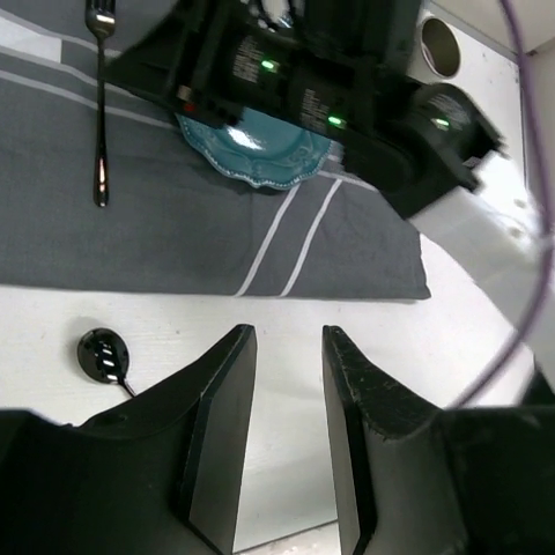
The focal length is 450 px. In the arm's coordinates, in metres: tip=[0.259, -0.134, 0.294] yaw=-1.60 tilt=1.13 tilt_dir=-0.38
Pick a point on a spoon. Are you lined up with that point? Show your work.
Spoon: at (102, 353)
Spot straight below the gripper: (107, 340)
Error right in the picture: about -0.004 m
Error up in the picture: about -0.010 m
Picture right, in the arm's axes = (cos(yaw), sin(yaw)) = (cos(-1.60), sin(-1.60)) = (-0.029, -1.000)
Picture up, in the arm's axes = (-sin(yaw), cos(yaw)) = (1.000, -0.029)
Move = error right * picture right + error up * picture up = -0.004 * (-0.029, -1.000) + (-0.010) * (1.000, -0.029) = (-0.010, 0.004) m
New position = tip + move = (0.259, -0.134) + (-0.010, 0.004) = (0.249, -0.130) m
Length of the move = sqrt((-0.010)^2 + 0.004^2) = 0.011 m
Lined up (within 0.02 m)? 0.011 < 0.02, so yes
